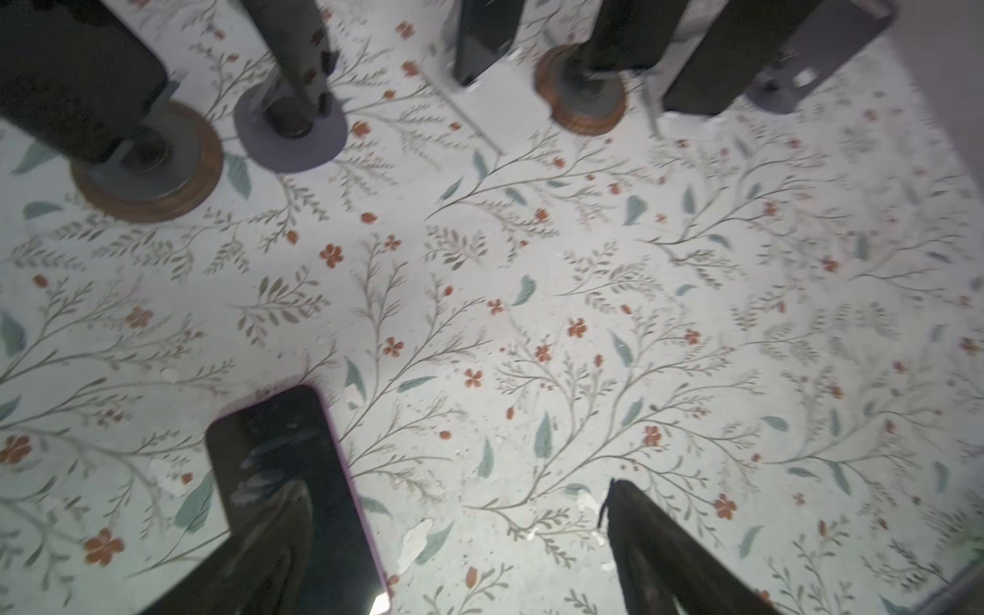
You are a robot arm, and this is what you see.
Input: Distance between end-effector fingertips and the small purple stand at pixel (x=282, y=155)?
Options: 27.4 centimeters | 49.3 centimeters | 15.2 centimeters | 88.8 centimeters
Output: 27.4 centimeters
Input: how far left right up down to get on the black phone at pixel (x=490, y=45)
Options: 2.5 centimeters left, 13.6 centimeters up | 2.5 centimeters right, 13.6 centimeters up | 2.5 centimeters left, 13.6 centimeters down | 2.5 centimeters right, 13.6 centimeters down
Output: 2.5 centimeters right, 13.6 centimeters up
Input: What distance along the pointing axis separates the jaws from the black phone at pixel (x=490, y=45)?
Options: 26.0 centimeters | 12.7 centimeters
Output: 26.0 centimeters
